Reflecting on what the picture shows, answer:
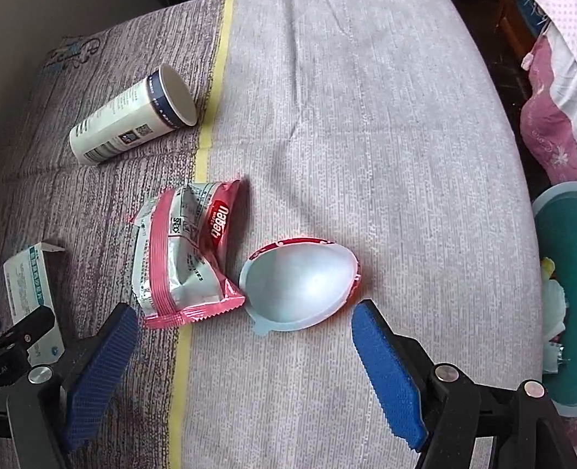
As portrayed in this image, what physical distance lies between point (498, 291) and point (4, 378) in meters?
0.319

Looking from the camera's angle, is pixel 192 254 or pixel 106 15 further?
pixel 106 15

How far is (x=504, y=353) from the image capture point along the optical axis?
7.16 inches

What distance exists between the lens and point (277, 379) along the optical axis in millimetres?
203

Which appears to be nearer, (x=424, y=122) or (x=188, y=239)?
(x=188, y=239)

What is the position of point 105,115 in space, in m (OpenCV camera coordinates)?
(-0.148, -0.098, 0.232)

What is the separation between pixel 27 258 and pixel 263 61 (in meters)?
0.279

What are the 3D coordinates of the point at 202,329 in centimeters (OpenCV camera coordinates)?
(-5.8, 6.6, 22.0)

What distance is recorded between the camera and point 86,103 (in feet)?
1.008

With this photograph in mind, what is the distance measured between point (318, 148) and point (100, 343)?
0.659ft

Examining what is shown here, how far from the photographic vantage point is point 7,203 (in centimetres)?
28.9

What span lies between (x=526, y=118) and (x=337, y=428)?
0.645m

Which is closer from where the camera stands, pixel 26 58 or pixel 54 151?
pixel 54 151

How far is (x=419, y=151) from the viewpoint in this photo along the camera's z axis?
0.230 meters

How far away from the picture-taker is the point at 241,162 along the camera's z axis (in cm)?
24.6

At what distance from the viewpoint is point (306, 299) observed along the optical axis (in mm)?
207

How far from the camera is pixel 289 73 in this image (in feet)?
0.875
